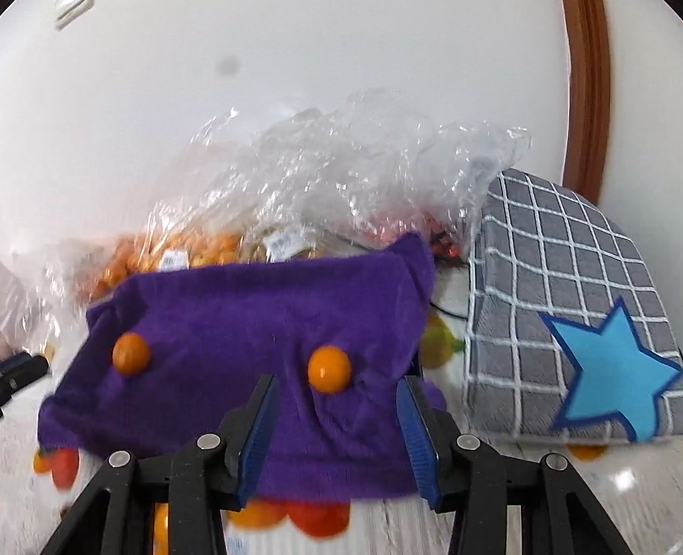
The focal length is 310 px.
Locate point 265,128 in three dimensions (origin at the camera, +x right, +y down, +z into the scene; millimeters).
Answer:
(-104, -208, 385)

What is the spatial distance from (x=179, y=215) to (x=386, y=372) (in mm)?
352

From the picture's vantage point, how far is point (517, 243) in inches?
10.80

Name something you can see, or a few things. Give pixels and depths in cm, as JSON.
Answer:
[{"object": "blue star", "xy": [580, 330], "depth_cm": 21.0}, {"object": "towel", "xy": [242, 314], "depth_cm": 30.2}]

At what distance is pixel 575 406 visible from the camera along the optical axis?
0.159 metres

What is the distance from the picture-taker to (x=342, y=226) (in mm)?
345

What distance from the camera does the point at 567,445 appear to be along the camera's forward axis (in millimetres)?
153

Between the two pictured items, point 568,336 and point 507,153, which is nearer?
point 568,336

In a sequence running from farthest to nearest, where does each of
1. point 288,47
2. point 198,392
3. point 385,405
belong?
point 288,47 > point 198,392 > point 385,405

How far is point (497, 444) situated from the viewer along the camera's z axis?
0.169 m

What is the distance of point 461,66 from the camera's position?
13.71 inches

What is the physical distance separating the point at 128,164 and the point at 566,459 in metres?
0.574

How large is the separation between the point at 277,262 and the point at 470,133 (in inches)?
9.79

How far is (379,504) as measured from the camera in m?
0.151

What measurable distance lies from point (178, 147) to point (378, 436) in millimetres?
454

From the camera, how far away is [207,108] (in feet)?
1.192

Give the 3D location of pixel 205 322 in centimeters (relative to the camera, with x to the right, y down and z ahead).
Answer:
(-14.2, 4.5, 29.9)

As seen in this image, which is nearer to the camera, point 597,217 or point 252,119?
point 597,217
